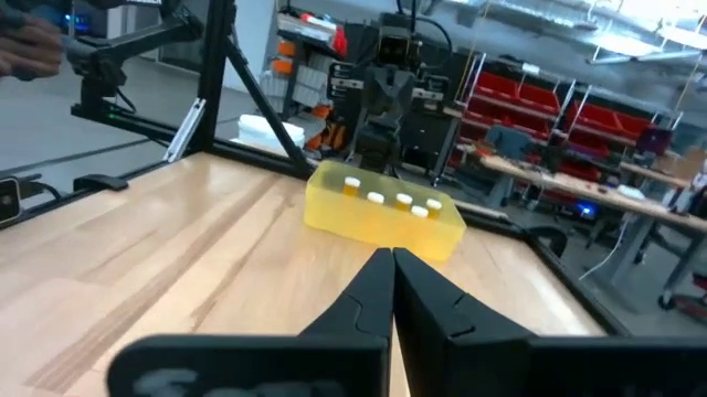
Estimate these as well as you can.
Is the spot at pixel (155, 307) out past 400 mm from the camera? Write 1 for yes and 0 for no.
0

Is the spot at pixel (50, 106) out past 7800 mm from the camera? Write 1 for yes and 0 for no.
0

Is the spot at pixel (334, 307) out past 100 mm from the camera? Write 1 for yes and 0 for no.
0

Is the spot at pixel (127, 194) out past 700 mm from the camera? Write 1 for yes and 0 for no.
0

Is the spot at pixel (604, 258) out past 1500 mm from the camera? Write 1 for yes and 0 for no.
1

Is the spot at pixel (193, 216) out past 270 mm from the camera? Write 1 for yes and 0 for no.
1

